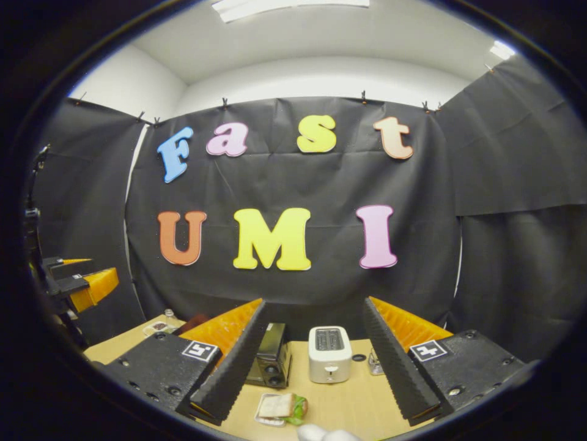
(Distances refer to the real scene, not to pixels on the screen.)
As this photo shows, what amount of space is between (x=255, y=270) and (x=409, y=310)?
0.739m

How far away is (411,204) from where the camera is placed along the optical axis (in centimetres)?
75.1

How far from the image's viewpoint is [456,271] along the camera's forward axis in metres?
0.664

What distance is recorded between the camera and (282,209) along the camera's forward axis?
845mm

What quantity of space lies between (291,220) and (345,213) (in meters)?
0.228

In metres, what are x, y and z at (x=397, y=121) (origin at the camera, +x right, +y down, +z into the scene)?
(0.548, -0.618, 0.824)

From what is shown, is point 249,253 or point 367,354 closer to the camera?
point 367,354

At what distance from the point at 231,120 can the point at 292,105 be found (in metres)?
0.344

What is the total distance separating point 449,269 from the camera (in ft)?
2.207

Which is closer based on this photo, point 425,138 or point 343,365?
point 343,365

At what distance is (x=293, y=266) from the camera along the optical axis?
2.619ft

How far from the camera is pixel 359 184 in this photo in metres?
0.808

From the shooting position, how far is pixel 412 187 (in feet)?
2.472

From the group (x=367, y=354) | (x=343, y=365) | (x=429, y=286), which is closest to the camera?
(x=343, y=365)

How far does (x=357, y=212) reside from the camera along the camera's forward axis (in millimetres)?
791

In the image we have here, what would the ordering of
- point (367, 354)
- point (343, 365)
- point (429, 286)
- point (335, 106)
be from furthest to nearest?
point (335, 106)
point (429, 286)
point (367, 354)
point (343, 365)

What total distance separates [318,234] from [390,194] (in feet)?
1.247

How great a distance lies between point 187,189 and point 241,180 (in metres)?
0.298

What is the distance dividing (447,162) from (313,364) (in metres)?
1.109

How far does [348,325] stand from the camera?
2.377ft

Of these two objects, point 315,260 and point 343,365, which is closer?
point 343,365

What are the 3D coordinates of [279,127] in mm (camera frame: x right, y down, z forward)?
(-81, -534, 893)

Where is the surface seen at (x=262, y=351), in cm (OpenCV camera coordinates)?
(-9.1, 39.0, 40.4)
